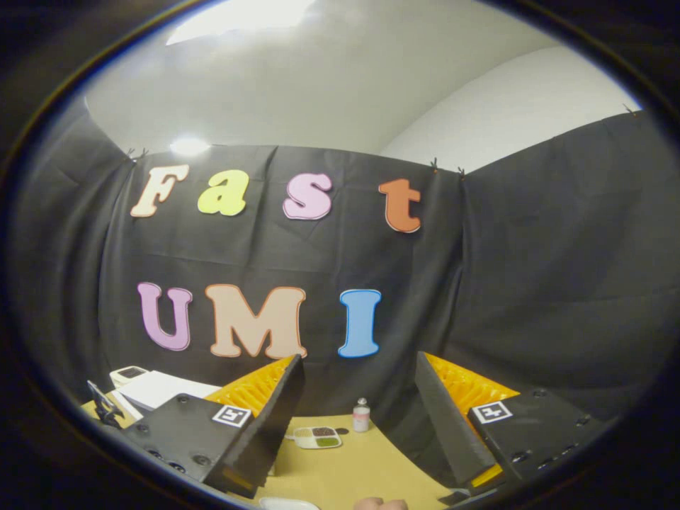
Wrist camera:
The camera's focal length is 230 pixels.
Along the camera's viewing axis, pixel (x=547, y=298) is 48.9 centimetres out.
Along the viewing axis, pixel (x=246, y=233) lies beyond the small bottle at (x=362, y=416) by 20.7 centimetres.
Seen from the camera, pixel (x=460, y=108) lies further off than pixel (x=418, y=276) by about 28.9 centimetres.
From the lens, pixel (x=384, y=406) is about 78.3 centimetres away.
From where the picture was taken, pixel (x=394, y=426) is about 76.5 centimetres away.
